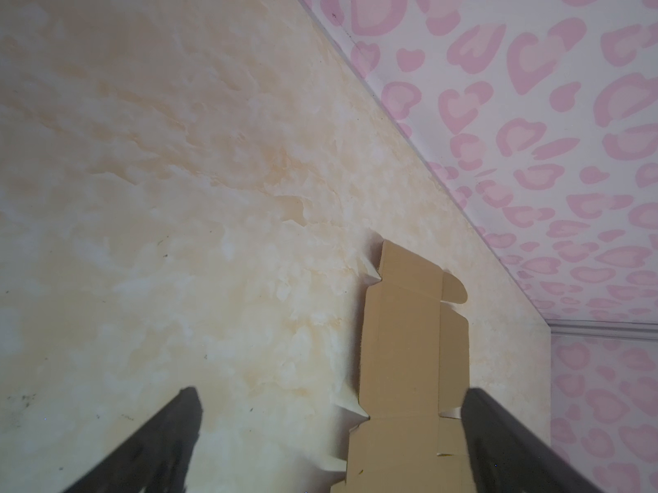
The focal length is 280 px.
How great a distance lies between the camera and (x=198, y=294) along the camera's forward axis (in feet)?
0.731

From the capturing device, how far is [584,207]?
0.470 meters

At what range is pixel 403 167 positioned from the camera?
0.426 metres

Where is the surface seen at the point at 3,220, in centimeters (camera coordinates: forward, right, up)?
(16.2, -19.1, 1.4)

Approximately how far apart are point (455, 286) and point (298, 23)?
413mm

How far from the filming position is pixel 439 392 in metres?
0.391

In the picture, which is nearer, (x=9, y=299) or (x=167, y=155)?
(x=9, y=299)

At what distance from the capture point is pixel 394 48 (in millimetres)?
373

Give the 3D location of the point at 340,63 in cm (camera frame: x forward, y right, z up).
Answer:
(36.6, 1.5, 22.7)

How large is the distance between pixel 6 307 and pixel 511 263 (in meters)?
0.801

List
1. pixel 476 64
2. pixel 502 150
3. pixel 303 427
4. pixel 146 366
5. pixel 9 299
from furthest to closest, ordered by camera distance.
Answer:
pixel 502 150
pixel 476 64
pixel 303 427
pixel 146 366
pixel 9 299

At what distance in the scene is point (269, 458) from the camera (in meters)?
0.241

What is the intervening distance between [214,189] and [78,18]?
0.457 feet

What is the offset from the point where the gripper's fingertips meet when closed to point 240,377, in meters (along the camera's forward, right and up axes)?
(0.141, -0.075, -0.053)

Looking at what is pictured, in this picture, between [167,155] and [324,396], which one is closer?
[167,155]

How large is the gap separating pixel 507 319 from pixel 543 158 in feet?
1.089

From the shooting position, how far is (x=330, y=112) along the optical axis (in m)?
0.343

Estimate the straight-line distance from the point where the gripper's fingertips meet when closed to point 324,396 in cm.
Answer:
21.1

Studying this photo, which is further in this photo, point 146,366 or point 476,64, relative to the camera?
point 476,64

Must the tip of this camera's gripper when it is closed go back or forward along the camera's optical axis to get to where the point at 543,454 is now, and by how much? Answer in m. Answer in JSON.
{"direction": "back", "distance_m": 0.030}

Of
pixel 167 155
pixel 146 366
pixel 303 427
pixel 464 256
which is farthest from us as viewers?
pixel 464 256

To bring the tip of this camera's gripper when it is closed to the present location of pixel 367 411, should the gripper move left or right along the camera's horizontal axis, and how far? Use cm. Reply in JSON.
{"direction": "right", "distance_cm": 4.4}

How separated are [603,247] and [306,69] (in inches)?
24.37

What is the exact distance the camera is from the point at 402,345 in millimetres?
360

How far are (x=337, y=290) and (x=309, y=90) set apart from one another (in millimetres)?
222

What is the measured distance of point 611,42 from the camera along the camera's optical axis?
0.297 metres

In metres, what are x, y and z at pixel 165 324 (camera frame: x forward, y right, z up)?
(0.206, -0.121, -0.054)
